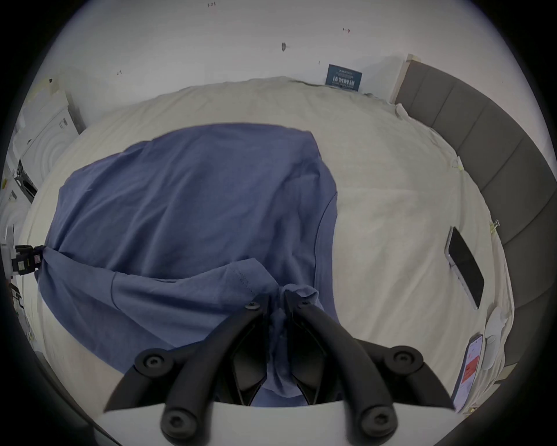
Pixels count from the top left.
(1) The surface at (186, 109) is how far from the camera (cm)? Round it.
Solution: 33
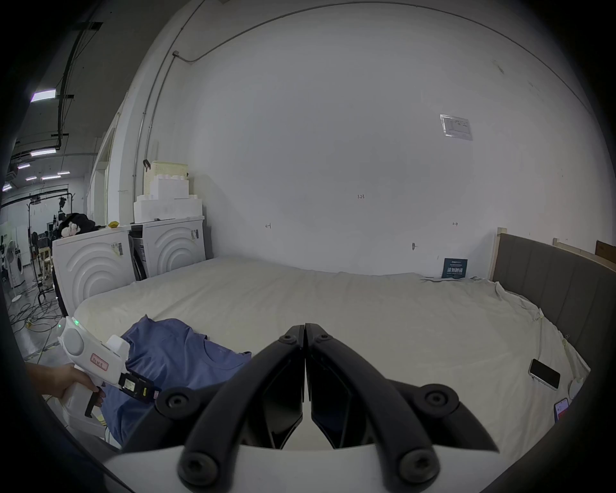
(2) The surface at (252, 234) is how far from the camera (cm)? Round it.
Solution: 135
